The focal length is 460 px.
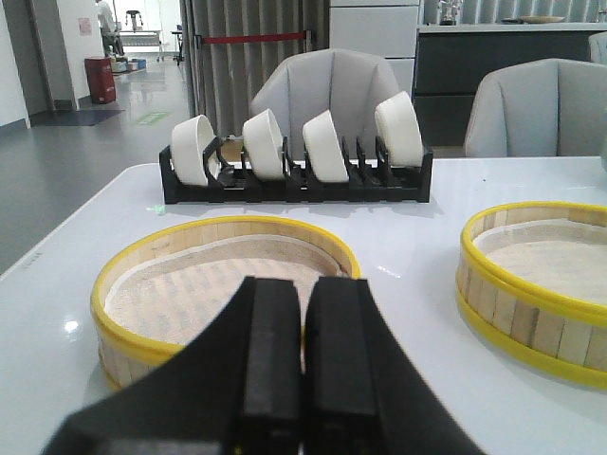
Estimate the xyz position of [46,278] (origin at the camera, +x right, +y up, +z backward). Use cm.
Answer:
(-28.0, -7.8, -50.9)

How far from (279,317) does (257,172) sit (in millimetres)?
618

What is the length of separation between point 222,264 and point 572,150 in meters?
0.91

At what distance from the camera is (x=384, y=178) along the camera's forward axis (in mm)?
725

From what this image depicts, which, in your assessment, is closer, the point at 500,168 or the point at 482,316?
the point at 482,316

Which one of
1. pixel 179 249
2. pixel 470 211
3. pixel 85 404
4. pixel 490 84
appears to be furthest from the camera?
pixel 490 84

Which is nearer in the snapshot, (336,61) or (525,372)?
(525,372)

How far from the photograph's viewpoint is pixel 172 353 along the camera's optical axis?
299 millimetres

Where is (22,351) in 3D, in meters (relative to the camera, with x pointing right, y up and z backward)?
(-0.240, -0.123, -0.398)

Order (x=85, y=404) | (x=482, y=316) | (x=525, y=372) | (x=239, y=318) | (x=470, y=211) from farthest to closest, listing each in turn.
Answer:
(x=470, y=211), (x=482, y=316), (x=525, y=372), (x=85, y=404), (x=239, y=318)

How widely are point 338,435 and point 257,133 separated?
0.65 m

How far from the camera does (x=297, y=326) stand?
0.10 metres

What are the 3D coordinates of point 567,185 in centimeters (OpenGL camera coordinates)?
(42.7, 3.5, -76.1)

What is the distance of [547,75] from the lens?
1.06 meters

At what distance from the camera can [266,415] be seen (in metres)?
0.07

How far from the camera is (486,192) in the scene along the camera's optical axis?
733mm

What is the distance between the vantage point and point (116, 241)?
592mm

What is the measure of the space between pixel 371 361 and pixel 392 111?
632 mm

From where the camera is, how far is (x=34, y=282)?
503 millimetres

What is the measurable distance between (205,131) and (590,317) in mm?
576

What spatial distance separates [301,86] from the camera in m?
1.54

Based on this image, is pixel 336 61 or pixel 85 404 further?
pixel 336 61

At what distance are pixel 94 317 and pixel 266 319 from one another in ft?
0.95
